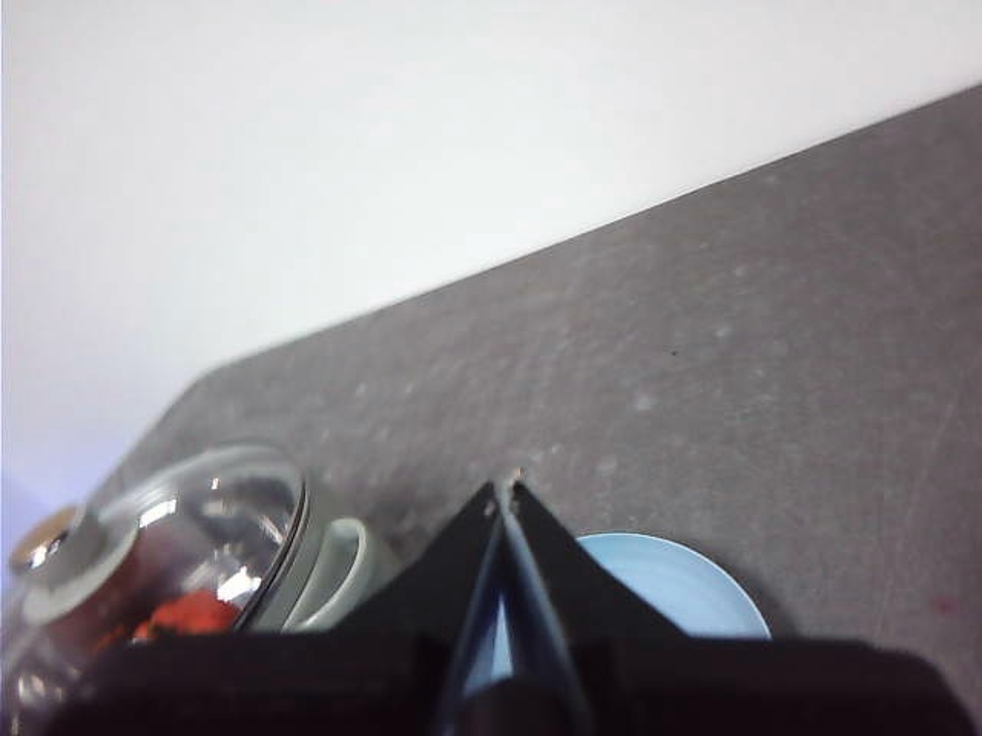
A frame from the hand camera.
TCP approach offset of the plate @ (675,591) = 187 millimeters
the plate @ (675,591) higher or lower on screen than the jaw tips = lower
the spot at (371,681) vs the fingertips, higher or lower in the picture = lower
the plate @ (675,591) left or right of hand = right
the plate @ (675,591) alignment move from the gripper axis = right by 93 millimeters; down by 175 millimeters
